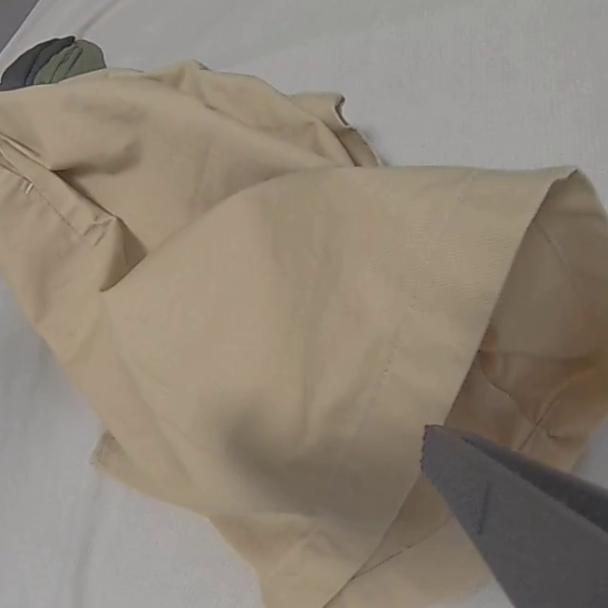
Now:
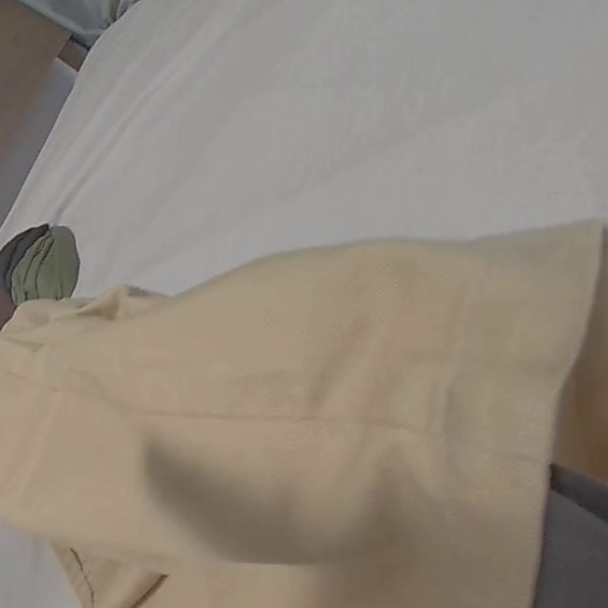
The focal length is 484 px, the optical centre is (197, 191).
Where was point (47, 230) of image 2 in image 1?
[73, 41]
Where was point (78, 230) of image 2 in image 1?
[105, 46]
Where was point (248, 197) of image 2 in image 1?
[313, 23]
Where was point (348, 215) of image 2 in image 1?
[417, 46]
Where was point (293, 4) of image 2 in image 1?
out of view
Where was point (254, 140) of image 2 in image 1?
out of view
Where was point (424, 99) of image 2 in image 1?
out of view
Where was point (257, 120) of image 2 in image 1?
out of view
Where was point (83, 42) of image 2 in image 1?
out of view
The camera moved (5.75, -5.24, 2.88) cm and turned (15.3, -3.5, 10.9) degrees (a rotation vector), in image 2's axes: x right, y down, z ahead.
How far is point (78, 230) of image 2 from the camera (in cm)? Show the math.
In image 1: (105, 46)
Lens distortion: small
Without the rotation = (105, 46) rotated by (-15.3, 3.5, -10.9) degrees = (126, 195)
Disparity in x = 126 - 78 = 48 px
Pixels from centre = 126 - 197 = -71 px
Depth = (focal length * move right - pixels from centre * move ahead) / disparity = (484 * 5.75 - (-71) * 2.88) / 48 = (2783 - (-204.48)) / 48 = 2987.48 / 48 = 62.2 cm
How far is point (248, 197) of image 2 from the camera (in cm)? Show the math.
In image 1: (313, 23)
Lens distortion: too large to triangulate
Estimated depth: about 34.3 cm
